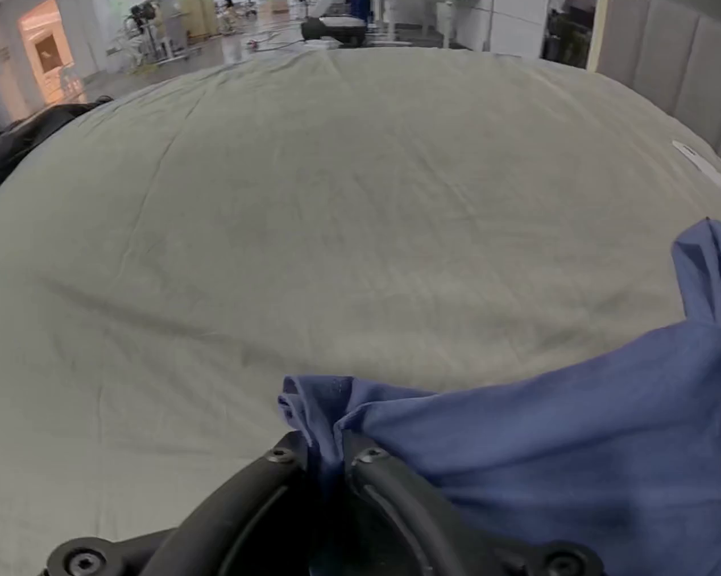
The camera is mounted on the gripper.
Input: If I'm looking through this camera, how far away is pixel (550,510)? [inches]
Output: 3.5 inches
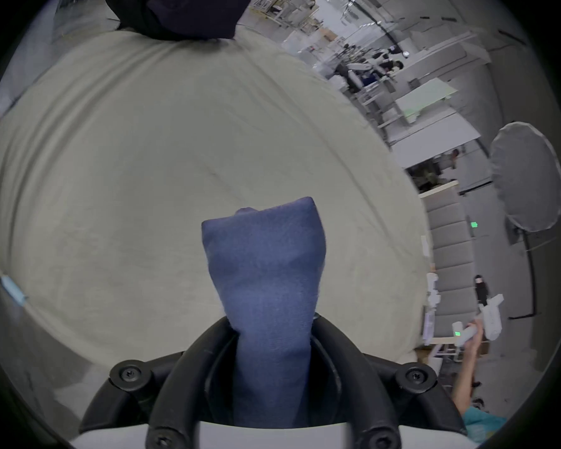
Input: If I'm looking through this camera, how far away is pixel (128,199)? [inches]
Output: 6.2 inches
